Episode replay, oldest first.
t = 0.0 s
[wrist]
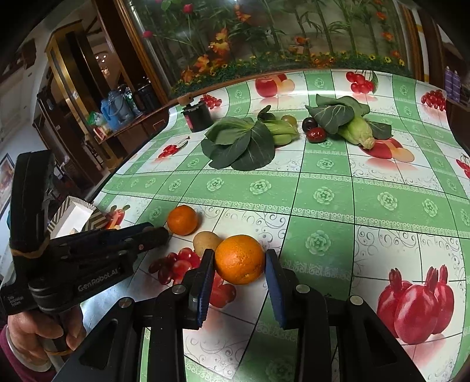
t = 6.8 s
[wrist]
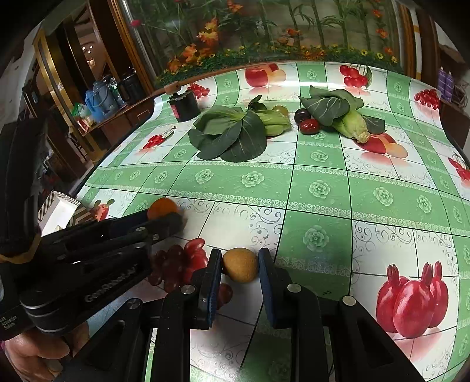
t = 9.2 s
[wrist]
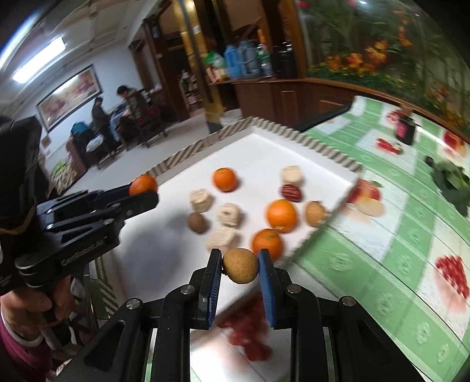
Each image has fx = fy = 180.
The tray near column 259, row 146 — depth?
29.7 centimetres
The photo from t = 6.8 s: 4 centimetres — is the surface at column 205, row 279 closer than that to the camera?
no
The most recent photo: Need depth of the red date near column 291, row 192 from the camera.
20.4 centimetres
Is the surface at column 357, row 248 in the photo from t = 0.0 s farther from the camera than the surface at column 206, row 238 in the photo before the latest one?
no
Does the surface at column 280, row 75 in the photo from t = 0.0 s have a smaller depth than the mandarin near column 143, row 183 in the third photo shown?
no
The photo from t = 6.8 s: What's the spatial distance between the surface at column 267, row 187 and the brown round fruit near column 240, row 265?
8.8 centimetres
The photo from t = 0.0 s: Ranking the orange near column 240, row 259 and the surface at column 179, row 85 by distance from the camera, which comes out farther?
the surface at column 179, row 85
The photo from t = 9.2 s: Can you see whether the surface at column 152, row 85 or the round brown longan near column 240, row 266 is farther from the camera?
the surface at column 152, row 85
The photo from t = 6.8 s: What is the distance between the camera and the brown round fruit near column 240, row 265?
10.7 centimetres
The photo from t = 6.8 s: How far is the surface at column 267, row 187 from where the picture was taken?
17.0 centimetres
